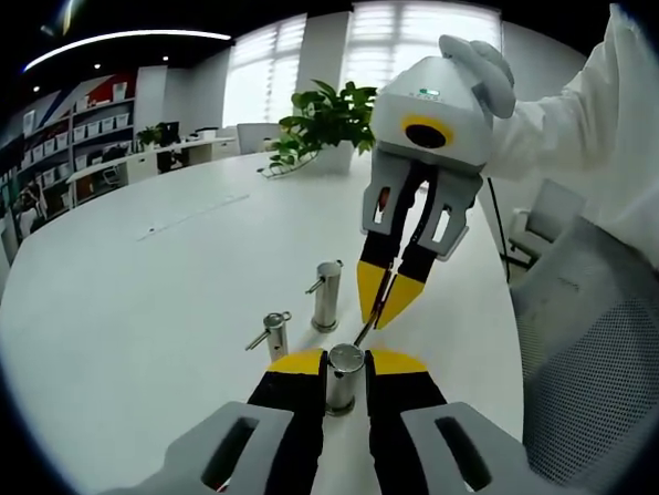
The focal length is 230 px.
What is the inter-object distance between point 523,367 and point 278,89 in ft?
11.659

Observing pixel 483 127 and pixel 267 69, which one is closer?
pixel 483 127

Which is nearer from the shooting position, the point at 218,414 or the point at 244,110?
the point at 218,414

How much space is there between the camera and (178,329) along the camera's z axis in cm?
18.5

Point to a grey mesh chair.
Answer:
(604, 377)

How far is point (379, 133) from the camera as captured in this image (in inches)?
5.02

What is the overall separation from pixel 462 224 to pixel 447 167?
40 millimetres

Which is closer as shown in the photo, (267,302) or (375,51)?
(267,302)

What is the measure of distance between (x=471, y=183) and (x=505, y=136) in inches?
3.16

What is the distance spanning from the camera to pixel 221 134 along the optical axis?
333.8 cm

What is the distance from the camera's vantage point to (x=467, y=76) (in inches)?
3.16

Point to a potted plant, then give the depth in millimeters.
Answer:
(322, 123), 726 millimeters

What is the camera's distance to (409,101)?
90mm

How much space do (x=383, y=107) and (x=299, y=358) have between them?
0.129 meters

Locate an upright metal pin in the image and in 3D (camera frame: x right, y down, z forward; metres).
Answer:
(345, 377), at (0.008, 0.069, 0.111)

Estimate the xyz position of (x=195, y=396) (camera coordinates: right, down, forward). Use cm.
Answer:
(-10.6, 11.4, 13.2)

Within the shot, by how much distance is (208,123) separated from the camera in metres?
3.583

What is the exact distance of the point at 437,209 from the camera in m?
0.144

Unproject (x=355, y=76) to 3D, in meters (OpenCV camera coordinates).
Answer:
(0.261, -1.894, 2.090)

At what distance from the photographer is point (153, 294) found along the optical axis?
0.716 feet
